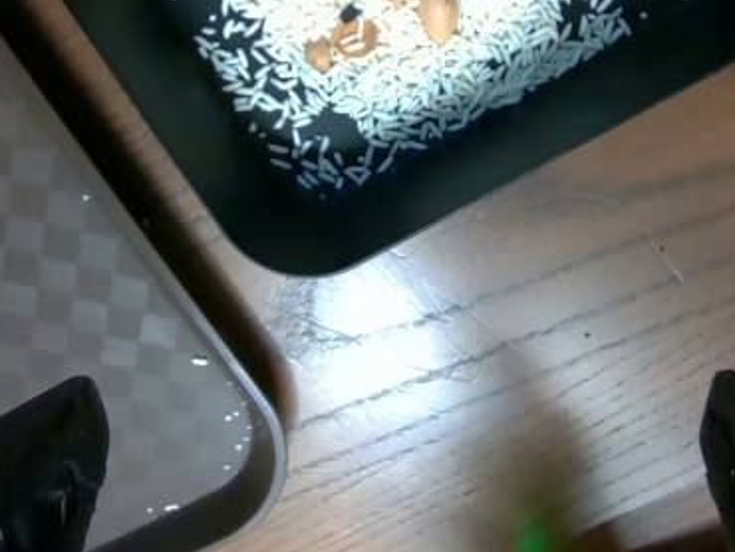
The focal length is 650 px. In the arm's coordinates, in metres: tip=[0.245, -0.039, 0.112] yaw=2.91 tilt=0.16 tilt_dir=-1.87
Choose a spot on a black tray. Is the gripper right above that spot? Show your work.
Black tray: at (122, 62)
Spot straight below the gripper: (389, 235)
Offset right in the picture ≈ -0.069 m
Offset up in the picture ≈ 0.047 m
Picture right, in the arm's axes = (cos(yaw), sin(yaw)) = (cos(2.91), sin(2.91)) = (-0.973, 0.230)
Picture up, in the arm's axes = (-sin(yaw), cos(yaw)) = (-0.230, -0.973)
Move = offset right × picture right + offset up × picture up = -0.069 × (-0.973, 0.230) + 0.047 × (-0.230, -0.973) = (0.056, -0.062) m
Goal = tip + move = (0.245, -0.039) + (0.056, -0.062) = (0.301, -0.101) m
Length of the move = √(0.056² + (-0.062)²) = 0.084 m
Lined up (within 0.02 m)? 0.084 ≥ 0.02, so no
